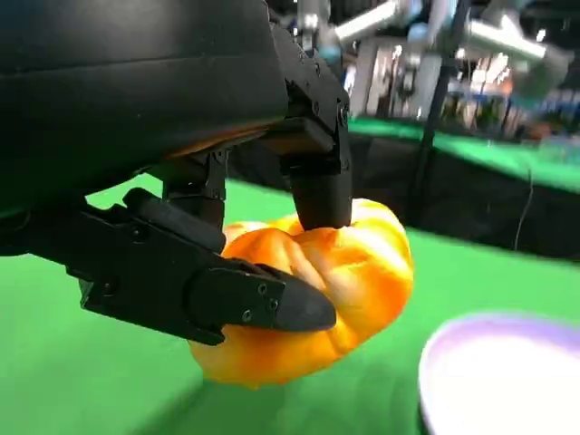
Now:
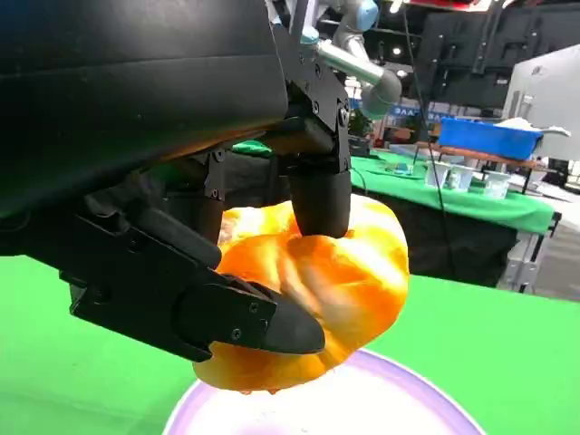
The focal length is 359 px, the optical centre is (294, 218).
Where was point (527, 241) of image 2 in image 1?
out of view
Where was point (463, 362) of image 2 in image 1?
out of view
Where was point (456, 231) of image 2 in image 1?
out of view
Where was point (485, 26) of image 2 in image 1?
out of view
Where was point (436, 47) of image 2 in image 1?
out of view
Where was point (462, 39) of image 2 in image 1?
out of view
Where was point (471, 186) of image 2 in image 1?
out of view
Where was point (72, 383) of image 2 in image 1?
hidden
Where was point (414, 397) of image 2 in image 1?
out of view
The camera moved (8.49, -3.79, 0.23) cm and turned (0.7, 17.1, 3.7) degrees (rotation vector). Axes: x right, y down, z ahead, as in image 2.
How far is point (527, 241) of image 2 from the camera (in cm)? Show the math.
Same point in image 1: out of view, so can't triangulate
Depth by eye ≈ 83.0 cm
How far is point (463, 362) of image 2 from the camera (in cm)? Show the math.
Same point in image 1: out of view, so can't triangulate
Depth by eye ≈ 33.9 cm
